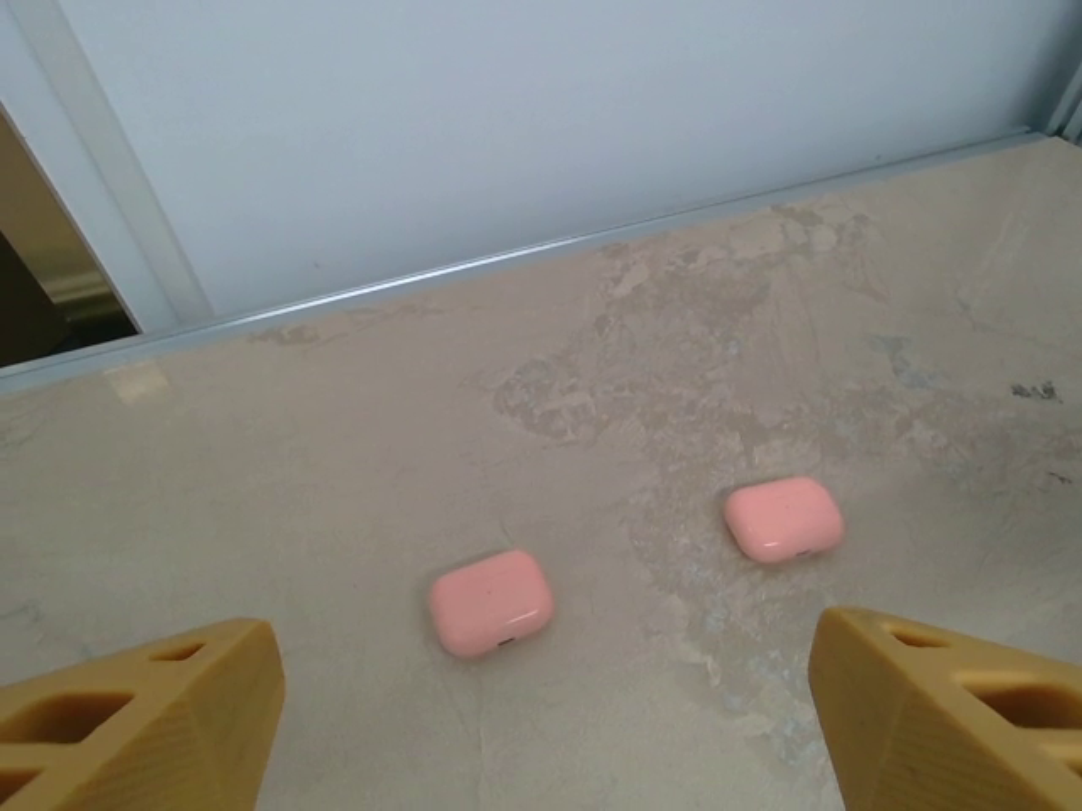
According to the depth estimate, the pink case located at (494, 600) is 33.0cm from the camera.
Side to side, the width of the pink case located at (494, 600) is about 5.9cm.
